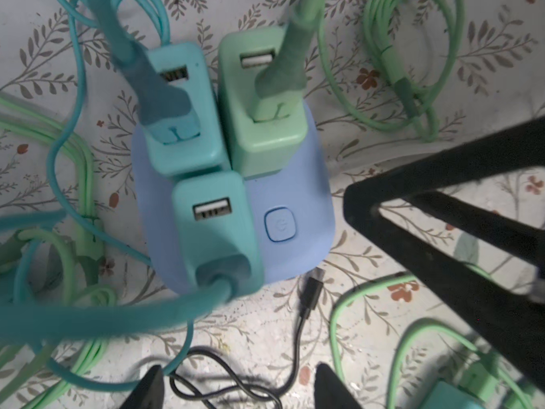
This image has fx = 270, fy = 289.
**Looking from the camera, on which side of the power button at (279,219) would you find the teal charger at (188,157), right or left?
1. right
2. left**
2

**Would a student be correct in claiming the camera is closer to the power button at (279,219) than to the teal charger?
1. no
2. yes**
1

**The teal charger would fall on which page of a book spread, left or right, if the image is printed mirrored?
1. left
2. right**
2

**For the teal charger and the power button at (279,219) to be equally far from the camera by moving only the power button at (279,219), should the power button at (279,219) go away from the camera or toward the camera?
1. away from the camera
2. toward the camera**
2

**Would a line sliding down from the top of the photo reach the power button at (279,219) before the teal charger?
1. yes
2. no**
2

